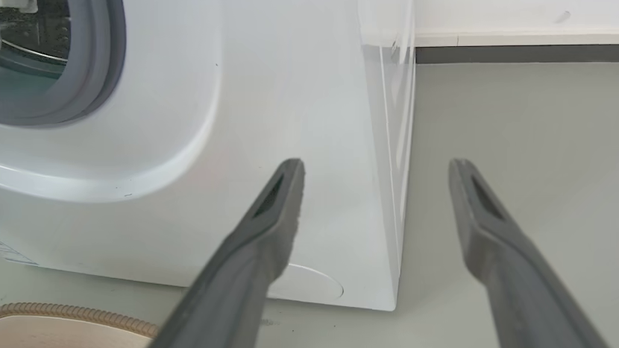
estimated depth of the washing machine near <252, 70> ... 0.208 m
the spot at <506, 51>/the spot at <98, 265> closer to camera ... the spot at <98, 265>
the spot at <513, 300> distance from lens ... 0.066 m
